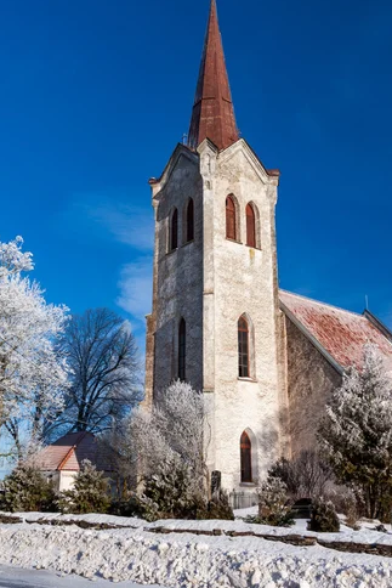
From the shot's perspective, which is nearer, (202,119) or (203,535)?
(203,535)

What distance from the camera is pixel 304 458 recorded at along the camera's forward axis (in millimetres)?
21158

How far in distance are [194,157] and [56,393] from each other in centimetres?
1229

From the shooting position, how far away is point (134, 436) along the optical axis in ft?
76.2

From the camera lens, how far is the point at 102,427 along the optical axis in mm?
37899

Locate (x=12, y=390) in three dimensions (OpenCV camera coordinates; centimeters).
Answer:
(-732, 385, 2344)

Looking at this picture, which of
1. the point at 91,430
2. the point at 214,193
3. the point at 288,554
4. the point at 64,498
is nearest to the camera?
the point at 288,554

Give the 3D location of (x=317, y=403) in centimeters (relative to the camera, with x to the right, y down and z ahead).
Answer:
(484, 438, 2345)

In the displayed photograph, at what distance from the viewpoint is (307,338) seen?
81.3 feet

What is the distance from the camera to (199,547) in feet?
33.4

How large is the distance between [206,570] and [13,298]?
17.1 meters

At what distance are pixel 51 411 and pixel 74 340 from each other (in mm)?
18290

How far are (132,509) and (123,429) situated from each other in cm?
1045

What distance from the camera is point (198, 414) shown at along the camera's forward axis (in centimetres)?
2206

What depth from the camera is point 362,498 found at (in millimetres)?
17445

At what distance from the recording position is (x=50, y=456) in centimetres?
3133

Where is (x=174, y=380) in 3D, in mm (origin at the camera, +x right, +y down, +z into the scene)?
(-941, 3734, 25291)

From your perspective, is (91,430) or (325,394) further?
(91,430)

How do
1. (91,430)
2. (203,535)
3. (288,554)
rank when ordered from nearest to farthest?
(288,554)
(203,535)
(91,430)

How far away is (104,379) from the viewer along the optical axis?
42604mm

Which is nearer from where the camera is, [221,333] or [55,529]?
[55,529]

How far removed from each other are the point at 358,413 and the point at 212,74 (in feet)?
68.0

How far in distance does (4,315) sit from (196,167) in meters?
10.8
